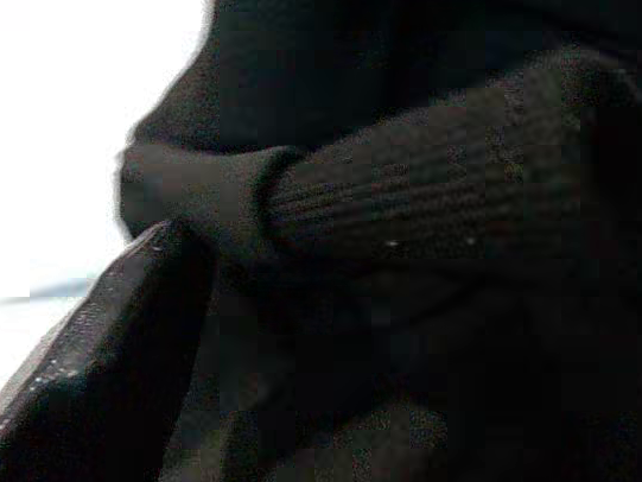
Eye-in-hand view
In camera coordinates, the ribbed cuff seen at 428,192 has a depth of 5.4 centimeters.
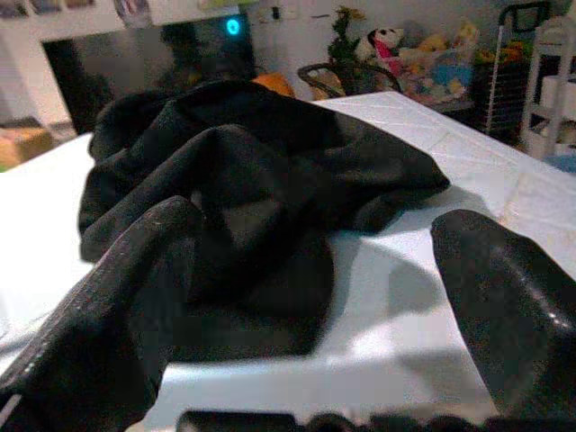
In camera coordinates, the spot at pixel 359,289 has a depth of 23.0 centimeters.
